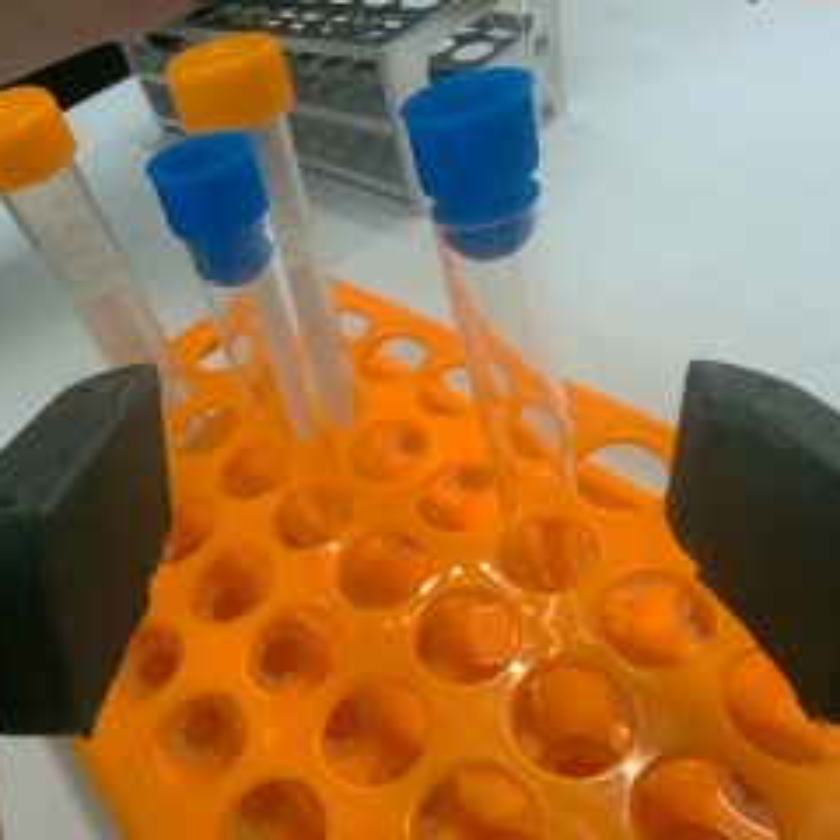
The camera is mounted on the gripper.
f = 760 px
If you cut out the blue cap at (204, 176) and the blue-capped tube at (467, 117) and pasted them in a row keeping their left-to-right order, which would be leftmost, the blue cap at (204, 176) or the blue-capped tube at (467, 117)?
the blue cap
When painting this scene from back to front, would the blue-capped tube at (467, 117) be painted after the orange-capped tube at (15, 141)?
yes
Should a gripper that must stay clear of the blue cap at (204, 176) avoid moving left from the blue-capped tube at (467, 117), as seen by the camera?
yes
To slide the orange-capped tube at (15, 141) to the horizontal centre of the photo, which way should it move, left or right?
right
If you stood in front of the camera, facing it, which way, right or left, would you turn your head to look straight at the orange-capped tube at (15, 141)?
right
